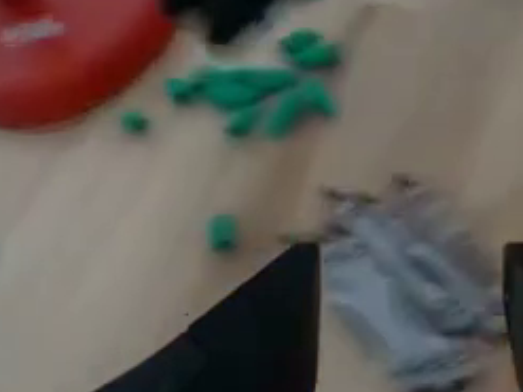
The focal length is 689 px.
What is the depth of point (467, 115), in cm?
32.1
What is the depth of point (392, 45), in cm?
35.9
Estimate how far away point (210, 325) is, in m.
0.075
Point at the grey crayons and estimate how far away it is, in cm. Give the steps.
Position in the image: (401, 282)
Endpoints: (349, 326), (468, 231)
Size in the image = √((468 - 349)² + (326 - 231)²) = 152 px
Physical size ≈ 6.2 cm
Distance = focal length × physical size / size in the image = 689 × 6.2 / 152 = 28.1 cm
